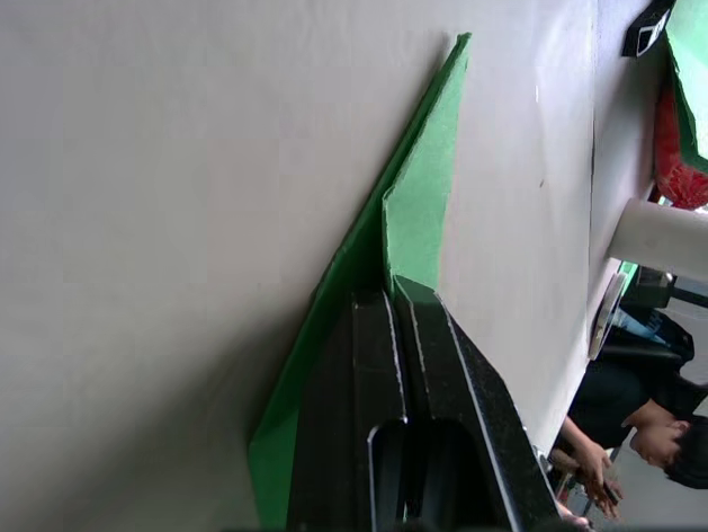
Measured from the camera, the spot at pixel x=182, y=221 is 6.3 centimeters away.
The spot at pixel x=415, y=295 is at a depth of 8.5 centimeters.
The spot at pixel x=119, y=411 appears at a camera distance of 6.5 centimeters.
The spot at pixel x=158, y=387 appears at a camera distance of 6.8 centimeters.
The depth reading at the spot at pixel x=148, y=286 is 6.2 centimeters.
